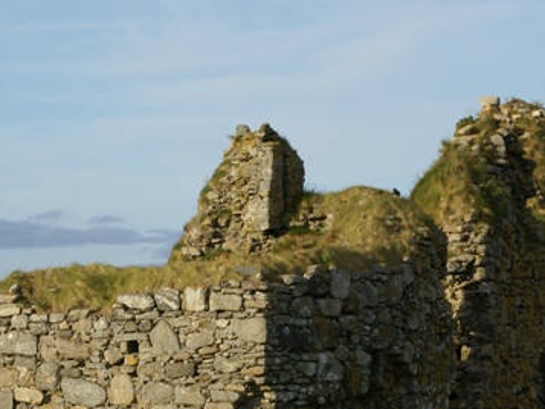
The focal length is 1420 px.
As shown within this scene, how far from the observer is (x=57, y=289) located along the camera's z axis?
20.3 metres

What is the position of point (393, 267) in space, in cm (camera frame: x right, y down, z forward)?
(180, 95, 2116)

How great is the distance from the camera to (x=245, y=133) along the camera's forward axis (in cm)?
2570

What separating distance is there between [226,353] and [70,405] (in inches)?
101

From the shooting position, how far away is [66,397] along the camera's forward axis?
1964cm

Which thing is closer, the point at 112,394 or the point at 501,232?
the point at 112,394

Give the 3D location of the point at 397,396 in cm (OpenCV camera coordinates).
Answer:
(190, 291, 2149)

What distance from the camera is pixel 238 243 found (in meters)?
25.0

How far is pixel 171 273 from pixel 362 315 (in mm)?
2915

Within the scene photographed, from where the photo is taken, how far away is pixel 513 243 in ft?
90.7

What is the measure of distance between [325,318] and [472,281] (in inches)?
280

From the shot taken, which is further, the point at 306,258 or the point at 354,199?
the point at 354,199

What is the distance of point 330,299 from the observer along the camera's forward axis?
19.7 m

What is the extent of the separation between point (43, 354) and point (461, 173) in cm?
1022

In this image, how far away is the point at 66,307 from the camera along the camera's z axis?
19.9m

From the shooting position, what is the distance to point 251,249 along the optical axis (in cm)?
2485

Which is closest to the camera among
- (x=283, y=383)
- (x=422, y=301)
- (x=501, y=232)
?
(x=283, y=383)

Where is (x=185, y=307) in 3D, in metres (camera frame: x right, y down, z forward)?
(-1.17, 1.38, 19.00)

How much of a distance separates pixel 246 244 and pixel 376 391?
4.75 m

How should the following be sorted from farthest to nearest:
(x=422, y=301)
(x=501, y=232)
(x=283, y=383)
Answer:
(x=501, y=232)
(x=422, y=301)
(x=283, y=383)

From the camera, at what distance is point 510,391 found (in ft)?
89.0

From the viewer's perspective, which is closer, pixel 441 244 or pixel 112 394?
pixel 112 394

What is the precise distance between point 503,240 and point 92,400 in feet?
33.9
